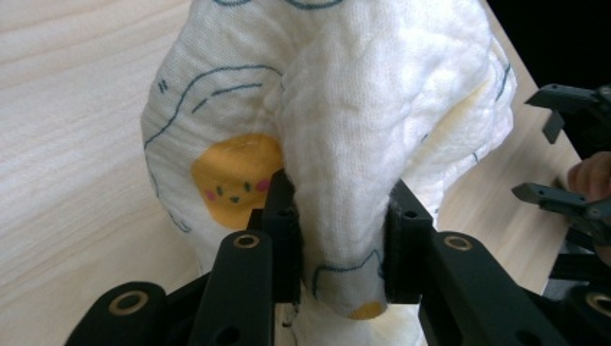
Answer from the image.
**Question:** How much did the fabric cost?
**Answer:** Can't tell from the photo.

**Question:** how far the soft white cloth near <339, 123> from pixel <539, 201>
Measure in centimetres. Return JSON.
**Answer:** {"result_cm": 22.8}

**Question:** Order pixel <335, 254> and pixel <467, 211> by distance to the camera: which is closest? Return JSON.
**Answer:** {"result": "pixel <335, 254>"}

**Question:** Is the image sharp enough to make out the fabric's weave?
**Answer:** Yes, the fabric is fairly sharp and its texture shows clearly.

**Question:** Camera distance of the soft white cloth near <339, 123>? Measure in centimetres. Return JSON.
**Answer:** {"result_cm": 7.0}

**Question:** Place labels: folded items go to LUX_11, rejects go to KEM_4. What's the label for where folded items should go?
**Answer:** LUX_11

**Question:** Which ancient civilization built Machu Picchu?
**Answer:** The Inca built Machu Picchu in the 15th century.

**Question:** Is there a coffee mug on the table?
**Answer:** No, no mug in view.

